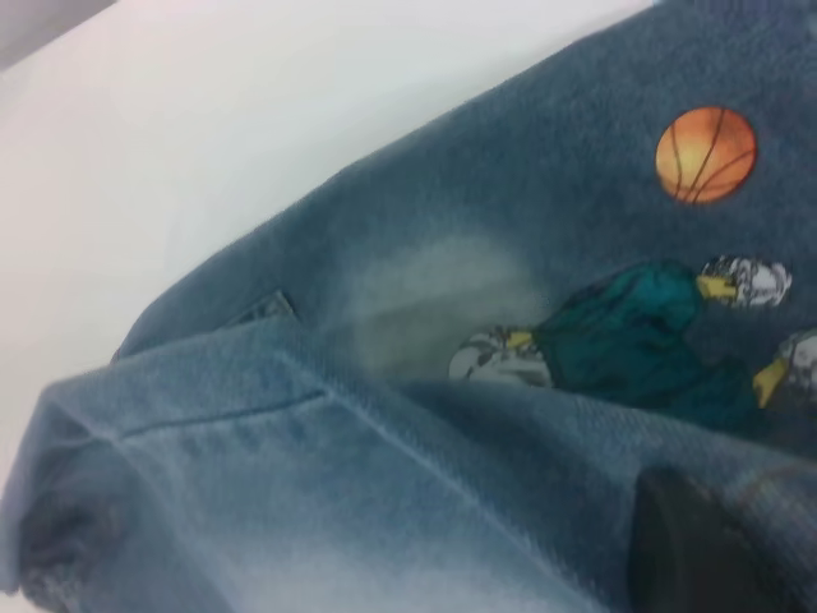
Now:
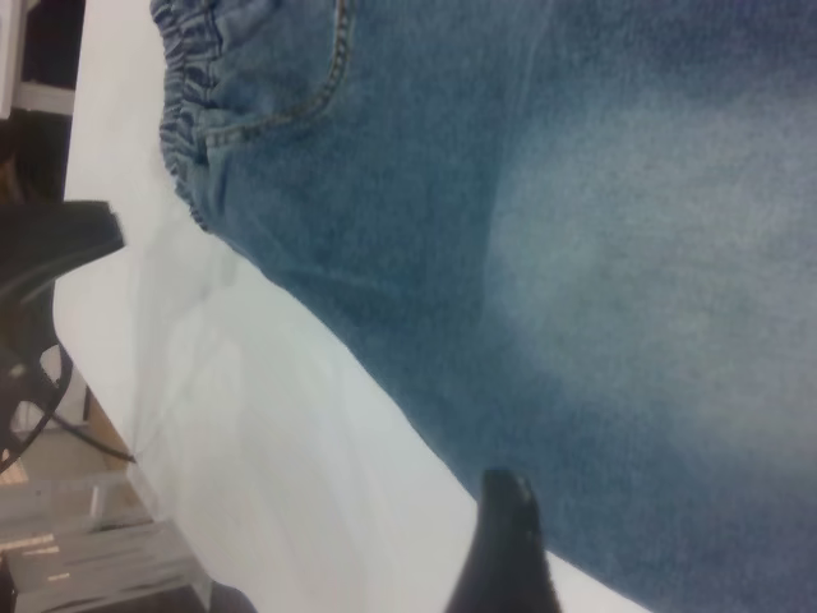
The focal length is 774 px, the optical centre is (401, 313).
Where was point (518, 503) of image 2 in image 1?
on the gripper
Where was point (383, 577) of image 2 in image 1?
out of view
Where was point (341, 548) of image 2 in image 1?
out of view
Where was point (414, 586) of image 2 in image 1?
out of view
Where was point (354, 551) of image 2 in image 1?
out of view
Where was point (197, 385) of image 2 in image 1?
out of view
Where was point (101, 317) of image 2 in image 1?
out of view
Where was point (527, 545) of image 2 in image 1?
on the gripper
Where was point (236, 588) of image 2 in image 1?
out of view
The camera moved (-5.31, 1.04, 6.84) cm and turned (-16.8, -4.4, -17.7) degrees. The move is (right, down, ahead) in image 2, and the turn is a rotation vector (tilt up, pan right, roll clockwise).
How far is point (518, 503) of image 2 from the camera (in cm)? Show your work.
In image 1: it moves with the camera, so can't triangulate
Depth by eye: about 11.1 cm
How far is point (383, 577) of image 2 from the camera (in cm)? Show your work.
In image 1: out of view, so can't triangulate
Depth by eye: about 35.7 cm
